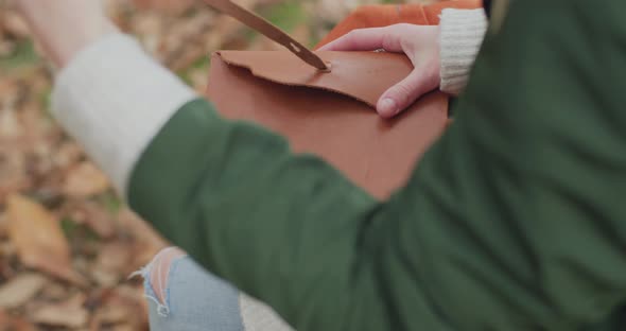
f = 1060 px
width of the knit cuff near (x=116, y=103): 9.6 cm
required jaw opening for the fallen dry leaf near (x=39, y=239): 6.5 cm
the leather flap distance from lens: 92.8 cm
true distance the leather flap near (x=340, y=79) to the fallen dry leaf near (x=39, y=239): 60.6 cm
